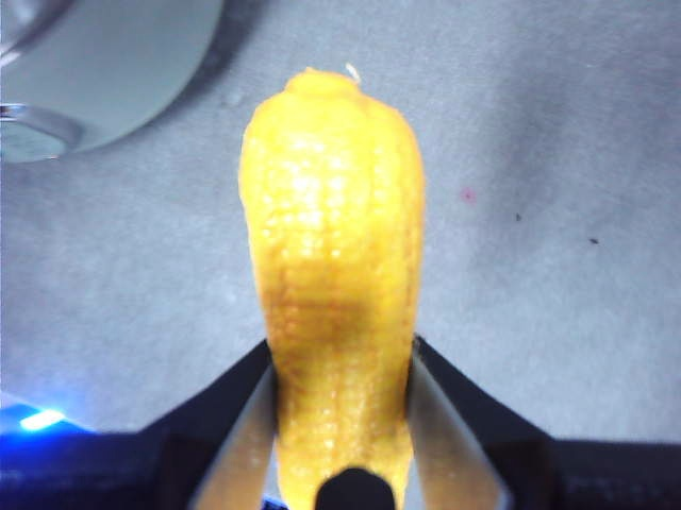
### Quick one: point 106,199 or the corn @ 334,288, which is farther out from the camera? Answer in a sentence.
Checking the corn @ 334,288 against point 106,199, the farther from the camera turns out to be point 106,199.

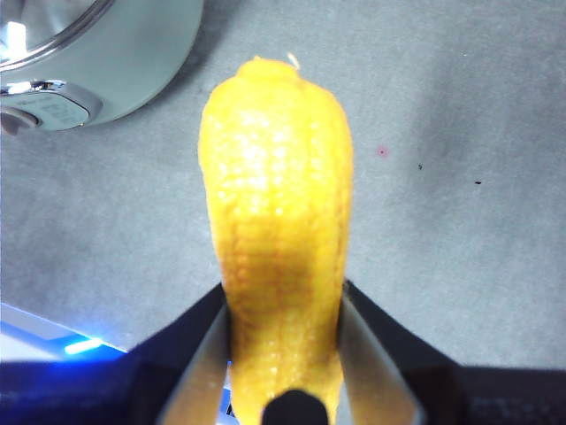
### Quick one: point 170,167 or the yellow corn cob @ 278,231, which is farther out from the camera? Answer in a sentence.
Checking the yellow corn cob @ 278,231 against point 170,167, the farther from the camera turns out to be point 170,167.

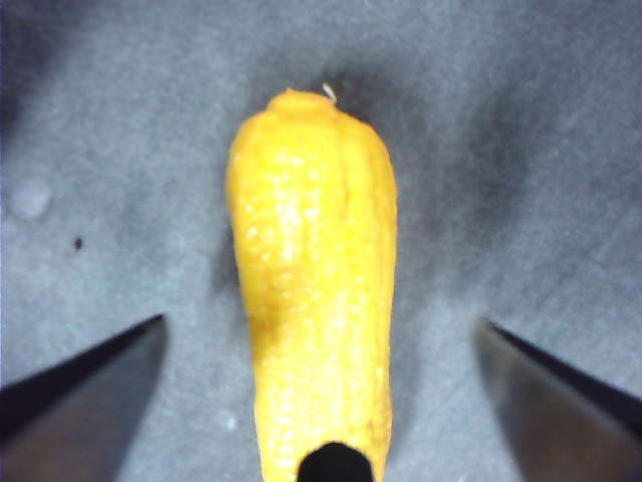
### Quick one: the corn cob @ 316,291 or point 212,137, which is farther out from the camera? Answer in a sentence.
Checking point 212,137 against the corn cob @ 316,291, the farther from the camera turns out to be point 212,137.

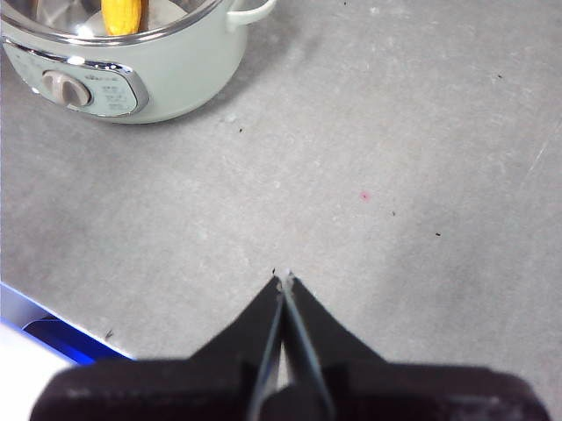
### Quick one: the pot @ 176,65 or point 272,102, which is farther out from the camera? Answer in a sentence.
Checking point 272,102 against the pot @ 176,65, the farther from the camera turns out to be point 272,102.

